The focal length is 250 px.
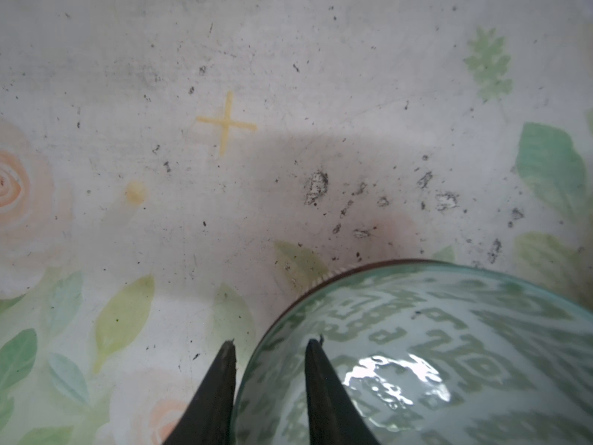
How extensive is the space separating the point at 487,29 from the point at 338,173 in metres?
0.101

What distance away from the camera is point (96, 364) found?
14.1 centimetres

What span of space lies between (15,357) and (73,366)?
37 millimetres

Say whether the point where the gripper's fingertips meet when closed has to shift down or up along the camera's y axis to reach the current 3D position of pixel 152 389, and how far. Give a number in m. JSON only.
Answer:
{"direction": "down", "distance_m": 0.045}

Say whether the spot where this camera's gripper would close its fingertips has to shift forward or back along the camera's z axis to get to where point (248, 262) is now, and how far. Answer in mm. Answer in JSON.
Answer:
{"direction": "forward", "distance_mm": 45}

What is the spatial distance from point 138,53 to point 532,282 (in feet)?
0.802

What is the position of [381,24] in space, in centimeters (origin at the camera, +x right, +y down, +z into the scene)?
(4.4, -9.7, 13.2)

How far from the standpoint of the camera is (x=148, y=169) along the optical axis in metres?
0.132

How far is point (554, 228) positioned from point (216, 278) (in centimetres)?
18.5

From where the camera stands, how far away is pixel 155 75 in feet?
0.419

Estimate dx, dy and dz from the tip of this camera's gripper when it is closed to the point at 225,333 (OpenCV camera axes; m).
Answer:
(-0.031, 0.012, 0.048)

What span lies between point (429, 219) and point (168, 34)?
6.69 inches

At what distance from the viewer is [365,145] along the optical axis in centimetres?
13.8

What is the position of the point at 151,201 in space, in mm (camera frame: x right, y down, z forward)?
(-83, -11, 134)

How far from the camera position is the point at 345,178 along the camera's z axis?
139 millimetres

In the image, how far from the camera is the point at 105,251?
13.5 cm

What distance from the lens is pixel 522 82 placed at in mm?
140

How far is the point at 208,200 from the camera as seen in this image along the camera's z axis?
136mm

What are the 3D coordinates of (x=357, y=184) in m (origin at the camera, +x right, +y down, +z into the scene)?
(0.032, -0.020, 0.140)

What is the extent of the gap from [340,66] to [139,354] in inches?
7.50

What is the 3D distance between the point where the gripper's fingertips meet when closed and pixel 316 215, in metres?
0.072

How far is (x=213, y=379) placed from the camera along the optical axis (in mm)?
71
